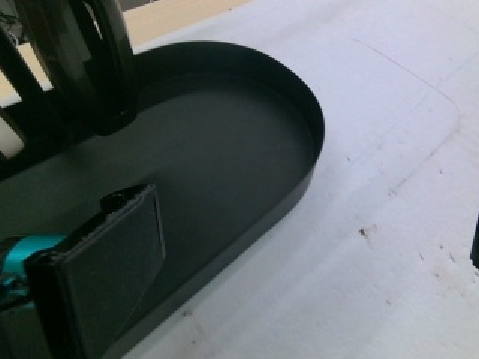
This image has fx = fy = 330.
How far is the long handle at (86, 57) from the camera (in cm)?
14.2
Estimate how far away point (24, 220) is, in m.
0.184
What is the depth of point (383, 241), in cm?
20.7
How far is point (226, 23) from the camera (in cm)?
31.6
